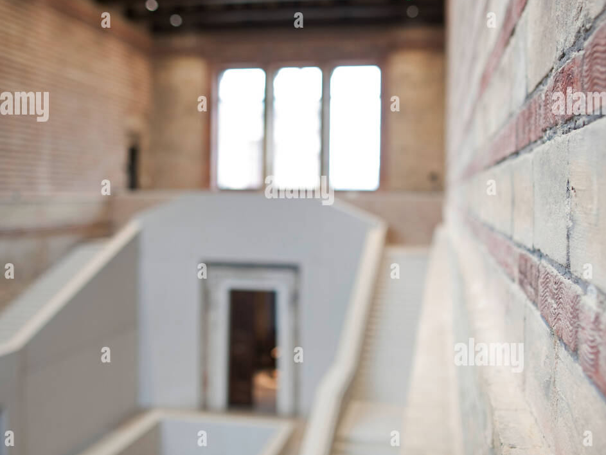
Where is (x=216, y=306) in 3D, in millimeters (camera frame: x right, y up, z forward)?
(-1637, -1477, 11342)

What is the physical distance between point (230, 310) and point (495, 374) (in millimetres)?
10784

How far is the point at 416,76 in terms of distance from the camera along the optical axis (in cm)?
1545

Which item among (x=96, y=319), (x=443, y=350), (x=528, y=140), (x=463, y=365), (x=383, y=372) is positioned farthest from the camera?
(x=96, y=319)

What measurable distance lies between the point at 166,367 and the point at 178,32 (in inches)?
364

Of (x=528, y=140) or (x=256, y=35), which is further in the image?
(x=256, y=35)

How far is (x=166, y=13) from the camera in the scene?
15149mm

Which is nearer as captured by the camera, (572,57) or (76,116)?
(572,57)

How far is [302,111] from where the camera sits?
53.2 ft

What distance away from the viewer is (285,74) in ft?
53.2

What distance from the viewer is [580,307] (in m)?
0.74

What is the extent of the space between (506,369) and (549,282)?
0.50 meters

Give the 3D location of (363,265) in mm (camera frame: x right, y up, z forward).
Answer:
(1001, -627, 9970)

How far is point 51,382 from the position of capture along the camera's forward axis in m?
8.98

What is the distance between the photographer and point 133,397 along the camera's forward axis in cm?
1139

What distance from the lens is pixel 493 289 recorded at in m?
1.83

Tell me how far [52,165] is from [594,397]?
12.5 m

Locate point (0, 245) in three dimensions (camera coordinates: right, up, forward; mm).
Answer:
(-5050, -300, 10015)

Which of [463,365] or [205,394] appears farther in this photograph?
[205,394]

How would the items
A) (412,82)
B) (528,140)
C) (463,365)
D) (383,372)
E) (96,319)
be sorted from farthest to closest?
1. (412,82)
2. (96,319)
3. (383,372)
4. (463,365)
5. (528,140)

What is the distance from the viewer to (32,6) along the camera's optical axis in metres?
11.2

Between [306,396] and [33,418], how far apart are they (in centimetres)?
460

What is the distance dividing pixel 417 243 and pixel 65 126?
24.9ft
